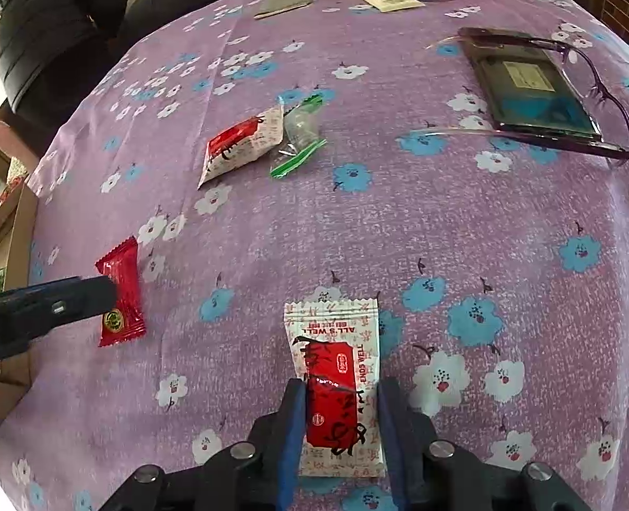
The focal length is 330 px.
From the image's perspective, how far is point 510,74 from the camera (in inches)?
6.94

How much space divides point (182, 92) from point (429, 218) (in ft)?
0.969

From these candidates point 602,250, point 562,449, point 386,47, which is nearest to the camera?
point 562,449

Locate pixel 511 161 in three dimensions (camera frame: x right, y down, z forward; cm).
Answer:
(10.5, -5.5, 14.8)

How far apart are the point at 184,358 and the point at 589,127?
0.271 meters

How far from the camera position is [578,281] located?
0.107m

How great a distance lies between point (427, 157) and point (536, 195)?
62mm

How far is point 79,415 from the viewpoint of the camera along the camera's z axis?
0.490 feet

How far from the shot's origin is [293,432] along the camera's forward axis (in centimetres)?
8.3

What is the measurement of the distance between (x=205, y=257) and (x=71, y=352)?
0.129 meters

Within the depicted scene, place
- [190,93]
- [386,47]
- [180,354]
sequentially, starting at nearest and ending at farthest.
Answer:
[180,354] → [386,47] → [190,93]

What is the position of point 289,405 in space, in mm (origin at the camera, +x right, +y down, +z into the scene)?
(-9, 47, 95)

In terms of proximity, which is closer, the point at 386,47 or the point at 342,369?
the point at 342,369

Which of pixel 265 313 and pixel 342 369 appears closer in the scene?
pixel 342 369

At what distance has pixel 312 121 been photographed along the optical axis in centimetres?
18.5

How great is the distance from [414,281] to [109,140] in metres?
0.368

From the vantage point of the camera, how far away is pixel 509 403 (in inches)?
3.80

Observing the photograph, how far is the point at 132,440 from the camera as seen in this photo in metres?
0.133

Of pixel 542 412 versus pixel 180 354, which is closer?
pixel 542 412

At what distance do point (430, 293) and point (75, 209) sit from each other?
33.1 cm

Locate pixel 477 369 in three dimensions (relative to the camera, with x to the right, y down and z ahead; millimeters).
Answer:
(62, 42, 107)

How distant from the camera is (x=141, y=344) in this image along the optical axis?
16.0 centimetres

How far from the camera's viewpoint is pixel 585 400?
8.2 centimetres
